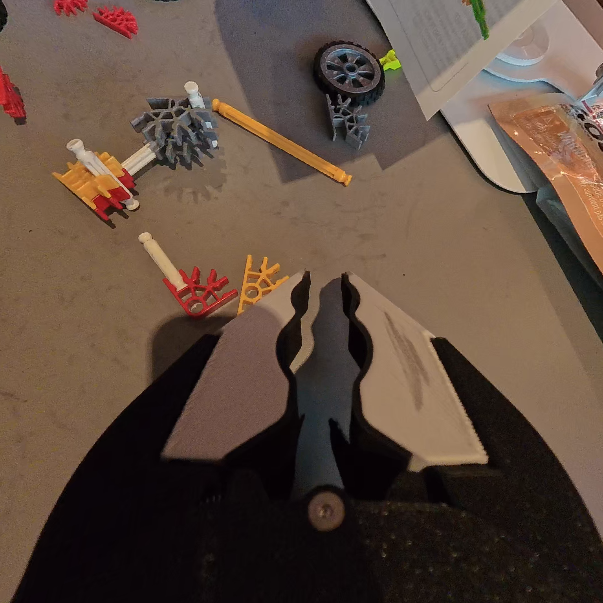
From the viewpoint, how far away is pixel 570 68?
0.720 ft

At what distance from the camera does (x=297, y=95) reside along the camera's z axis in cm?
19.6

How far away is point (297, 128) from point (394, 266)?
100mm

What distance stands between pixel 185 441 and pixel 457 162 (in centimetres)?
21.0

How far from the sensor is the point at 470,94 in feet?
0.673

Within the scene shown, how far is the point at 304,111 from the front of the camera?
7.58 inches

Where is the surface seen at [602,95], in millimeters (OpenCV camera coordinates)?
(206, -140, 201)

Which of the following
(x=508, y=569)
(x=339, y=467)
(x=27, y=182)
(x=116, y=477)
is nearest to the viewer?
(x=508, y=569)

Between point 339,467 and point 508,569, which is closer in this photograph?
point 508,569

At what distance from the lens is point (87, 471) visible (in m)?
0.064

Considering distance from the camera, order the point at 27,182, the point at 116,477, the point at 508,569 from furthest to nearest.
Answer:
the point at 27,182
the point at 116,477
the point at 508,569

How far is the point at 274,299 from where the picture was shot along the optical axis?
0.114 meters

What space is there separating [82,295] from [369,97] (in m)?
0.191

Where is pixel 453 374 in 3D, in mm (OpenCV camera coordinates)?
(40, 19, 79)

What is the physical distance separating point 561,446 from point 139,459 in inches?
7.31

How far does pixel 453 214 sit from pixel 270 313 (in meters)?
0.137

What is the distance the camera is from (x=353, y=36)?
0.215 meters

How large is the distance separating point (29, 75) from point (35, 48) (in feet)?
0.062

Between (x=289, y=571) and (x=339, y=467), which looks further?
(x=339, y=467)

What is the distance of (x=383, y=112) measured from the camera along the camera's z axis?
0.198m

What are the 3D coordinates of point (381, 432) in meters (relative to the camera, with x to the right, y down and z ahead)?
(0.018, 0.028, 0.066)

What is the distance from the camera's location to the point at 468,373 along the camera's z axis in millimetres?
79

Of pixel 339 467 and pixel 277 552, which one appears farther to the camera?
pixel 339 467
